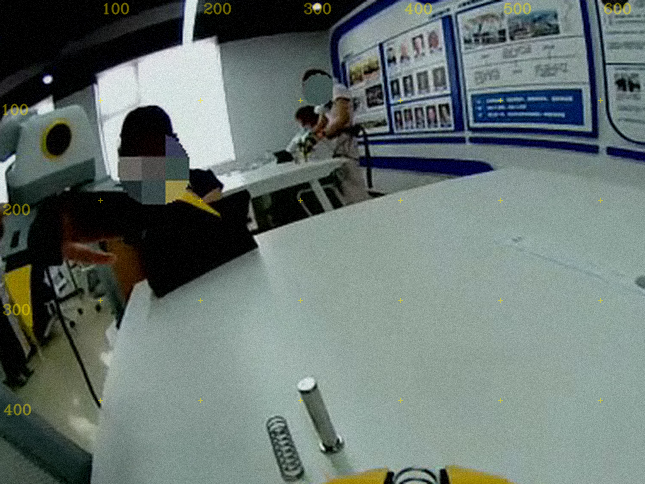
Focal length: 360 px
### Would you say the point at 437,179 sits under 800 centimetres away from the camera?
Yes.

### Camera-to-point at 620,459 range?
About 12.6 centimetres from the camera.

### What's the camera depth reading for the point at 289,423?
The point at 289,423 sits about 24.5 centimetres away.

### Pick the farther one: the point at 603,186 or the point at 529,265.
I'd go with the point at 603,186.

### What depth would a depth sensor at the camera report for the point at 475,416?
That's 20.3 centimetres.

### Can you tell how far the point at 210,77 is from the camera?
430.3 centimetres or so.

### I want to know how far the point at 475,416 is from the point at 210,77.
About 499.7 centimetres.

